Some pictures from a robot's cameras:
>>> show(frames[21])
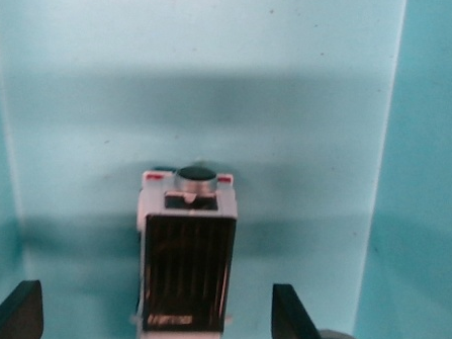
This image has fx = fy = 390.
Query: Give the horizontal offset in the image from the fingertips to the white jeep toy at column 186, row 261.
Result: 1.1cm right
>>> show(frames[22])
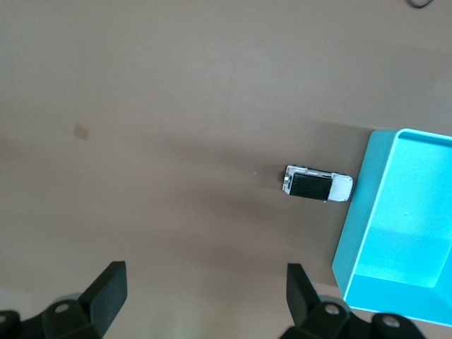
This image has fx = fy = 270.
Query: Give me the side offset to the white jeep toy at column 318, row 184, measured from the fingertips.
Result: 17.2cm right
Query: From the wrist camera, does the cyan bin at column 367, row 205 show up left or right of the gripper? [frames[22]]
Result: Right
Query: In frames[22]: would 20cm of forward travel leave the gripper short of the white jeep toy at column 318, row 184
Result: Yep
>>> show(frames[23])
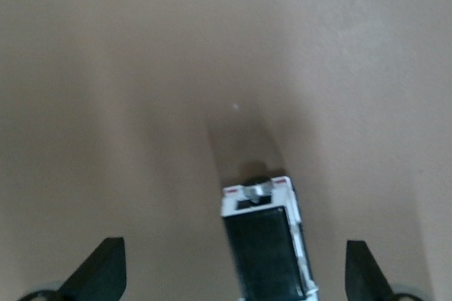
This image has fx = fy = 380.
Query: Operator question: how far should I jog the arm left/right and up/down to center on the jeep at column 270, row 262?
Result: 1.5cm right / 4.7cm down
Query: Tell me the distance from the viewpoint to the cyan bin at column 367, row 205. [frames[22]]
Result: 45.4cm
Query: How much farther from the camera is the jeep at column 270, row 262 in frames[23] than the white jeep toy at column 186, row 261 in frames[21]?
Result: 5.6cm
